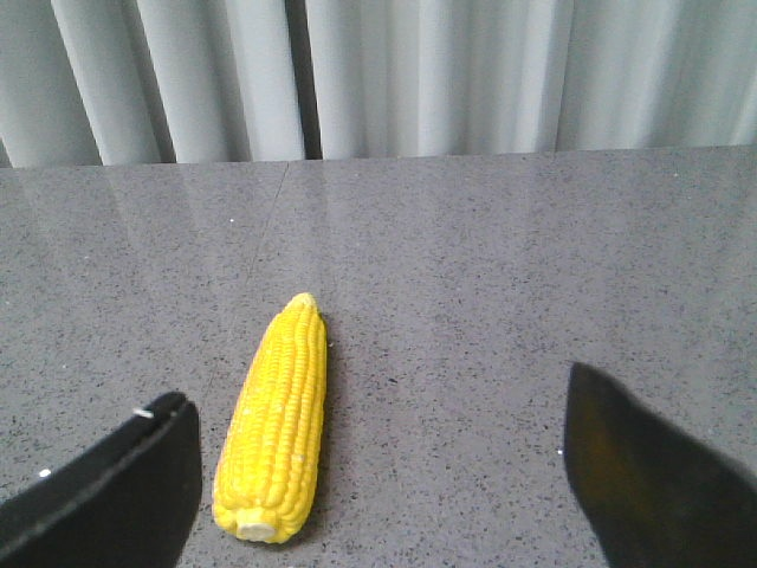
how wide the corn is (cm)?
4.8 centimetres.
